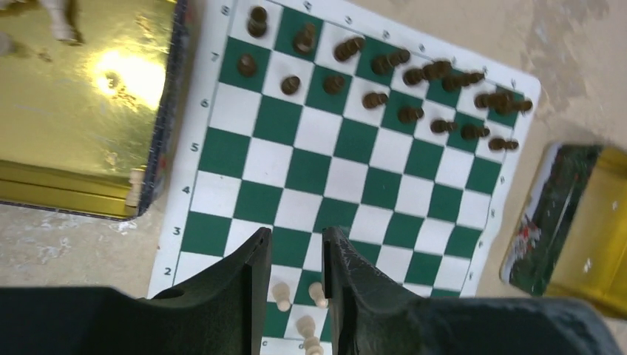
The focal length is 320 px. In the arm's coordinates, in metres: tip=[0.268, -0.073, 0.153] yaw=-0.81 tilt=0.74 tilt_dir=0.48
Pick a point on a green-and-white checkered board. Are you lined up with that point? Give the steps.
Green-and-white checkered board: pixel (299, 163)
Spot straight below the gripper: (269, 189)
Gap right in the image ≈ 0.026 m
Gap up in the image ≈ 0.023 m
Image right, in the arm's axes = (cos(yaw), sin(yaw)) = (cos(-0.81), sin(-0.81)) = (0.689, -0.724)
Image up, in the arm's axes = (-sin(yaw), cos(yaw)) = (0.724, 0.689)
Move = gap right × image right + gap up × image up = 0.026 × (0.689, -0.724) + 0.023 × (0.724, 0.689) = (0.035, -0.003) m
Target = tip + move = (0.268, -0.073) + (0.035, -0.003) = (0.303, -0.076) m
Length of the move = √(0.035² + (-0.003)²) = 0.035 m
Lined up (within 0.02 m)? 0.035 ≥ 0.02, so no
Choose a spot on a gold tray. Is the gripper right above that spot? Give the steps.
Gold tray: pixel (81, 88)
Spot straight below the gripper: (269, 189)
Gap right in the image ≈ -0.139 m
Gap up in the image ≈ 0.081 m
Image right, in the arm's axes = (cos(yaw), sin(yaw)) = (cos(-0.81), sin(-0.81)) = (0.689, -0.724)
Image up, in the arm's axes = (-sin(yaw), cos(yaw)) = (0.724, 0.689)
Move = gap right × image right + gap up × image up = -0.139 × (0.689, -0.724) + 0.081 × (0.724, 0.689) = (-0.037, 0.156) m
Target = tip + move = (0.268, -0.073) + (-0.037, 0.156) = (0.231, 0.083) m
Length of the move = √((-0.037)² + 0.156²) = 0.160 m
Lined up (within 0.02 m)? 0.160 ≥ 0.02, so no
